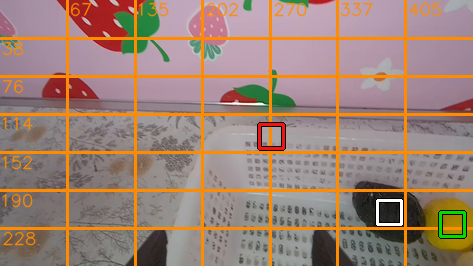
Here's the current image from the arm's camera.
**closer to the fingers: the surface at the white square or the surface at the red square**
the surface at the red square

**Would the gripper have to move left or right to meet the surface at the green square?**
right

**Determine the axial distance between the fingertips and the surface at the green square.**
114 mm

